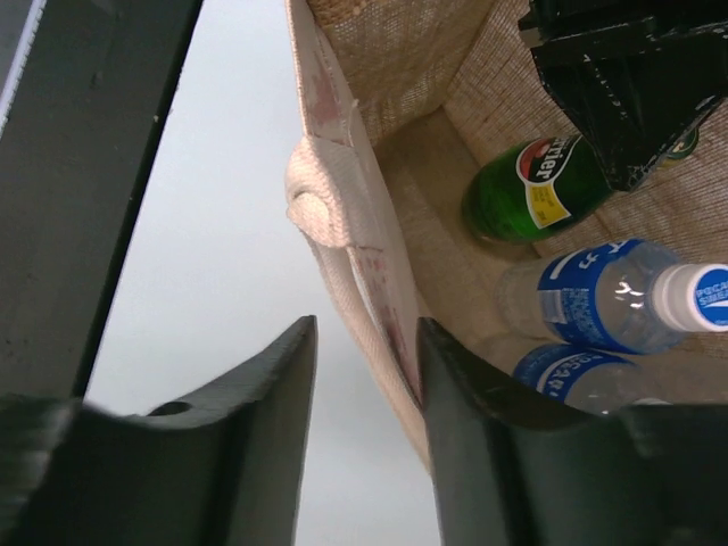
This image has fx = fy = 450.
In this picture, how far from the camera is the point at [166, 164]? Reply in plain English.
Somewhere near 384 mm.
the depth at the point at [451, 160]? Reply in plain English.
396 mm from the camera.
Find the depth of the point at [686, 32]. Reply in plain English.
Maybe 142 mm.
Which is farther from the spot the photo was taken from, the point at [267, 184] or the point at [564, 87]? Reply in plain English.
Looks like the point at [267, 184].
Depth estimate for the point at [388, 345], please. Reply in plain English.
Its depth is about 142 mm.
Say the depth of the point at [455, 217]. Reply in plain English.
That's 393 mm.
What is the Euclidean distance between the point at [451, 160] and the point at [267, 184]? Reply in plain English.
Looks like 163 mm.
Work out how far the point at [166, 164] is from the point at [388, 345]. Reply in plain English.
Close to 325 mm.
